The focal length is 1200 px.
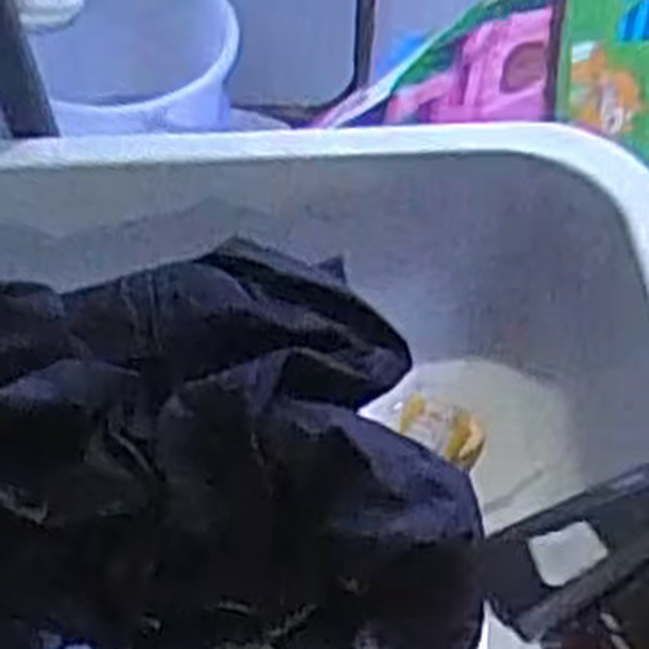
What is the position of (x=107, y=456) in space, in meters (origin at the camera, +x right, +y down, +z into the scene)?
(-0.114, 0.069, 0.627)

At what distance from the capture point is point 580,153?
0.831 m

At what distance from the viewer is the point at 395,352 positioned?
69.0 centimetres

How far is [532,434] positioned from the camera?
86.5cm

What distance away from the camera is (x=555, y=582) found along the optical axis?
1.185ft

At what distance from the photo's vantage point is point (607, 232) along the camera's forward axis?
846mm

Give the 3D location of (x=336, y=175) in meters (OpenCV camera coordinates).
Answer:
(0.006, -0.097, 0.827)

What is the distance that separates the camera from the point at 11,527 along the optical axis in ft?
2.030

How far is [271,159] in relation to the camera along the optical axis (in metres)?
0.813

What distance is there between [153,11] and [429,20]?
131.3 centimetres

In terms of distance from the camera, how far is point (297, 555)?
2.108 ft

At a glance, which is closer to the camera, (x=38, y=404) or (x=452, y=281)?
(x=38, y=404)

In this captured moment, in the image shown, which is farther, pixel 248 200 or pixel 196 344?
pixel 248 200

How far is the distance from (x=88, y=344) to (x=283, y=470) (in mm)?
133

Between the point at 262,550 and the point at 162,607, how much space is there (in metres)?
0.070

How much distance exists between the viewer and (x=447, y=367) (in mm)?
879

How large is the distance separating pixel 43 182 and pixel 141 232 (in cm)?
7.5

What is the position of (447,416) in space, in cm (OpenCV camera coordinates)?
(8.5, 6.6, 86.5)

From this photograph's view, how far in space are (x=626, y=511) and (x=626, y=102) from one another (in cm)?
89.5

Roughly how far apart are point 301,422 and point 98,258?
0.271 m

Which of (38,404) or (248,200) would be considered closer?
(38,404)
